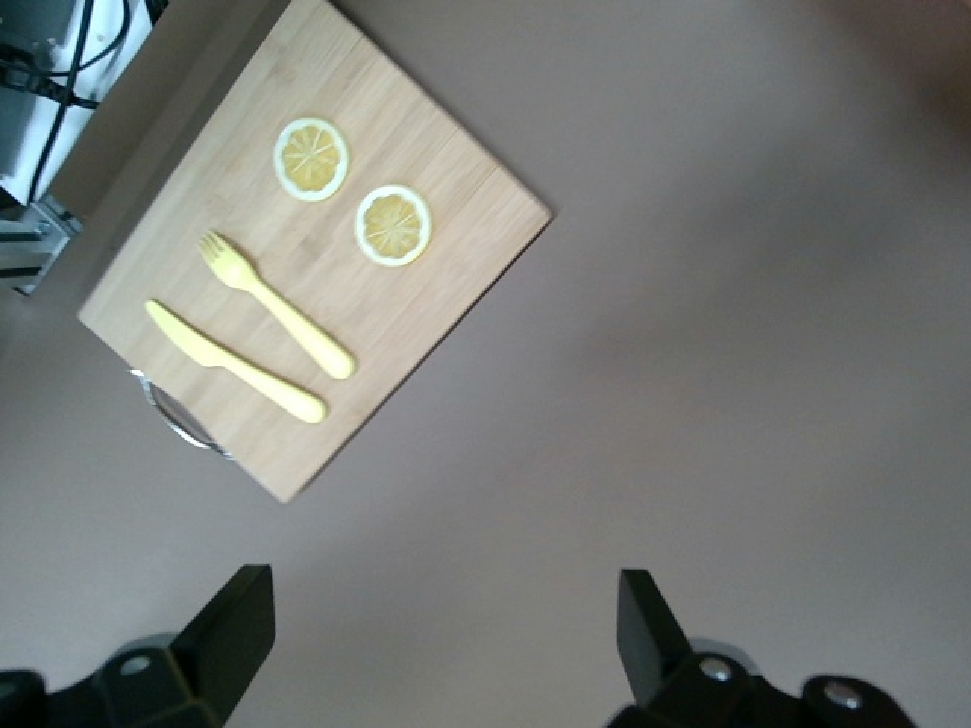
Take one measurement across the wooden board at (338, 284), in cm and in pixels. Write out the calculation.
True size: about 24.2 cm
Opposite edges: (189, 148), (420, 358)
Size in pixels = sqrt((420 - 189)^2 + (358 - 148)^2) = 312 px
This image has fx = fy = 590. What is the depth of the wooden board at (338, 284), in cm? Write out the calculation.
Distance = focal length * true size / size in pixels = 590 * 24.2 / 312 = 45.8 cm
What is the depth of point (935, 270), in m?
0.41
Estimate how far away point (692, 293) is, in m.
0.44
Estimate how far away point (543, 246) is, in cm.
44.4
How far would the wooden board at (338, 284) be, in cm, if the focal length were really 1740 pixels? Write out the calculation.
Distance = focal length * true size / size in pixels = 1740 * 24.2 / 312 = 135.0 cm
